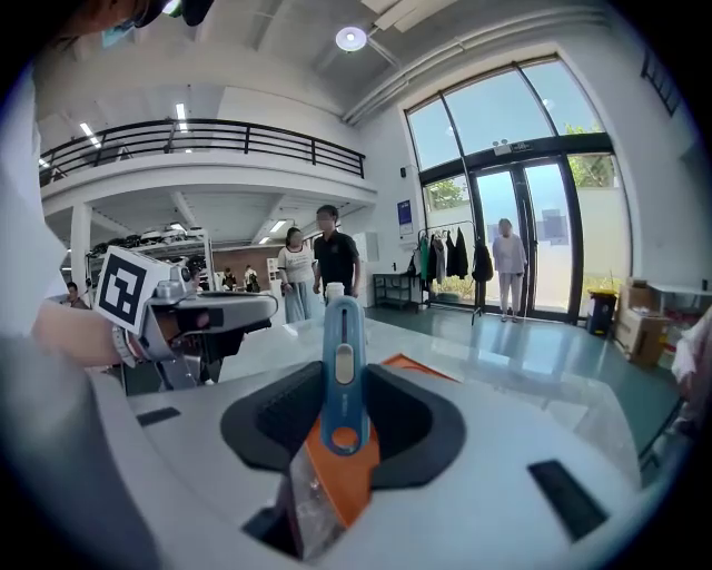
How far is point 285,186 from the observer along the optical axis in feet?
7.51

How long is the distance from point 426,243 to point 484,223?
1028 mm

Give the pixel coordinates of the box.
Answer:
(414, 364)

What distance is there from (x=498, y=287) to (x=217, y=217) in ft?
19.38

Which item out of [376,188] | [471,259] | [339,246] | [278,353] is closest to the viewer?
[278,353]

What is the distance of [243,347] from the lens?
580 mm

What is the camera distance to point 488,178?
193.6 cm

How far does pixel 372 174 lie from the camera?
11.246 feet

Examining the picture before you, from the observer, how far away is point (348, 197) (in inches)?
120.40

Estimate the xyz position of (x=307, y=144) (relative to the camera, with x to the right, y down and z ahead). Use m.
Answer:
(-0.812, -2.693, 2.630)

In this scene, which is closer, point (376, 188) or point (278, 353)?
point (278, 353)

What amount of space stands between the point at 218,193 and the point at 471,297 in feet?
16.02

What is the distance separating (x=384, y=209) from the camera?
338.7cm

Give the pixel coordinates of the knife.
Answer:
(343, 357)

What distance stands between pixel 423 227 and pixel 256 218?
4.03 m

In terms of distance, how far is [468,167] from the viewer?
210.4 cm

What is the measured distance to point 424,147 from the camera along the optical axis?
262.5 centimetres

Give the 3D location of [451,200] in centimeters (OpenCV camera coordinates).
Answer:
(180.6, -147.2, 253.5)

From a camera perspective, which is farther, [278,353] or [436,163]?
[436,163]
